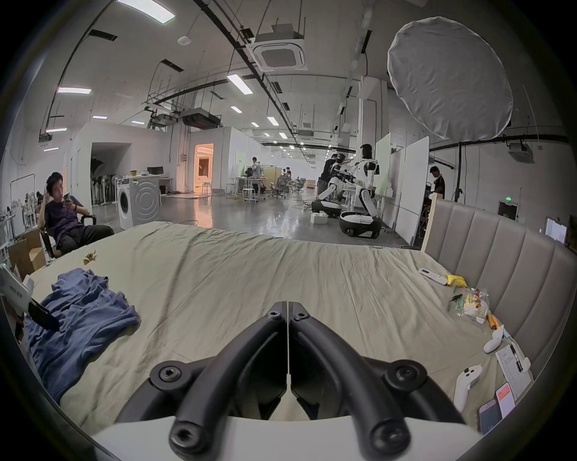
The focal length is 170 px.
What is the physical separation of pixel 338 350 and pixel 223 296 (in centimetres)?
45.1

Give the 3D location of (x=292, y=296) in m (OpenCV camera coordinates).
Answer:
(0.011, 0.192, 0.473)

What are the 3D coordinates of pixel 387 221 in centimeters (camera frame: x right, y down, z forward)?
(224.7, -22.4, 345.8)

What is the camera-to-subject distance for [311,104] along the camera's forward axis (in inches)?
236.00

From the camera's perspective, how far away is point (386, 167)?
3186 millimetres

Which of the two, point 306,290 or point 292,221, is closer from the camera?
point 306,290

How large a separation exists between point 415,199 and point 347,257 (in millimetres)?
2355

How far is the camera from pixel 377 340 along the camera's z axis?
313 mm

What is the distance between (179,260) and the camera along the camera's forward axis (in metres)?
0.582

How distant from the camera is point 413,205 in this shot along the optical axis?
2281mm

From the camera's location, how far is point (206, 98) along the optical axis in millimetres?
5122

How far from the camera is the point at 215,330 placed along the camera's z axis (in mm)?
319

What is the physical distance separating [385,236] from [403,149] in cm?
182.7

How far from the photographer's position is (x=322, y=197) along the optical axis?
156.14 inches

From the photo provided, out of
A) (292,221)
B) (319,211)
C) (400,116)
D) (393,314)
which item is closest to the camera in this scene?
(393,314)

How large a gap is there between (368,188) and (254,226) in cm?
204.7

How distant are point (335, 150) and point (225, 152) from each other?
180.64 inches

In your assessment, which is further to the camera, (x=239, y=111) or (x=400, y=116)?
(x=239, y=111)

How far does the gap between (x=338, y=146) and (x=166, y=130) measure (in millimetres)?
7716

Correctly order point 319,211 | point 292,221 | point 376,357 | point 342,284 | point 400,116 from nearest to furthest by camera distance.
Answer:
point 376,357
point 342,284
point 292,221
point 319,211
point 400,116

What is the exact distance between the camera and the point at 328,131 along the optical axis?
22.180 feet

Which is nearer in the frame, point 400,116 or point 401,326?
point 401,326

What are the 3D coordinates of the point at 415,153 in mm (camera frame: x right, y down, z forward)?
(2125, -1297, 2147)
